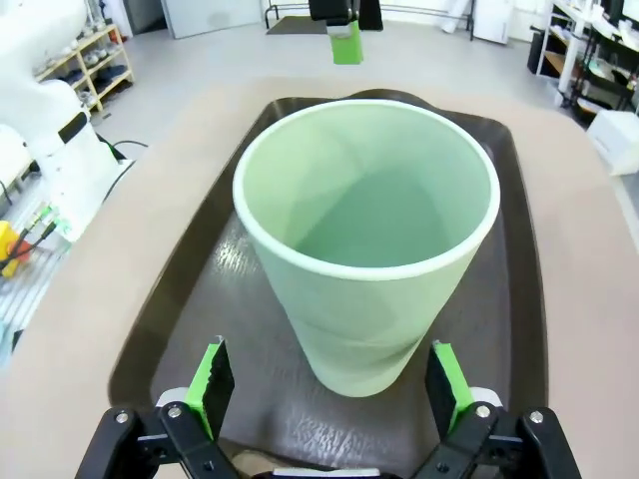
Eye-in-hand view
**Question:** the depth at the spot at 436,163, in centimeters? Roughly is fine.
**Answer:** Approx. 14 centimeters.

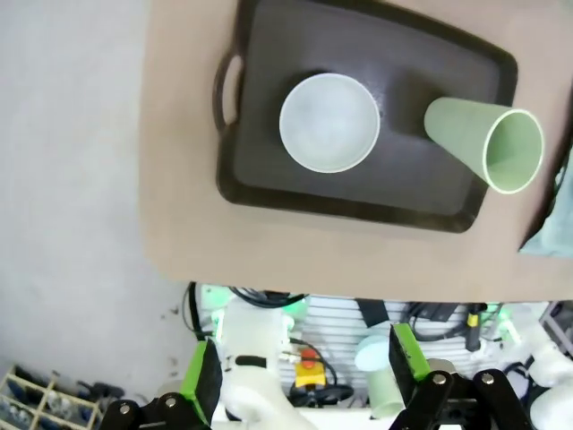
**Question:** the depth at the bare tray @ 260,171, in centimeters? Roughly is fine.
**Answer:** Approx. 44 centimeters.

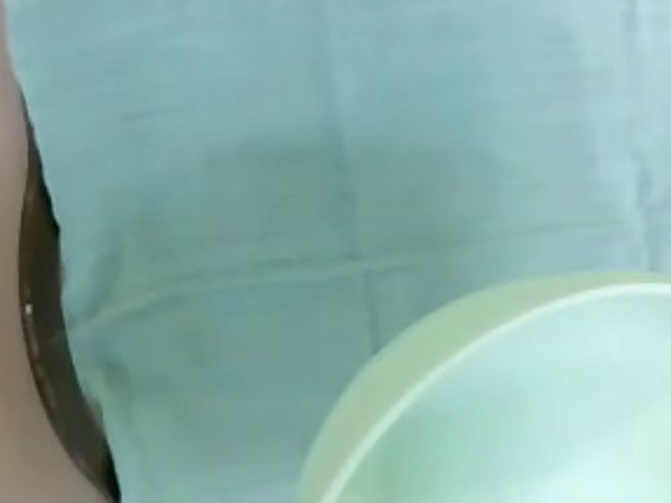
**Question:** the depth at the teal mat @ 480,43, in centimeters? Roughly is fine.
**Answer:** Approx. 27 centimeters.

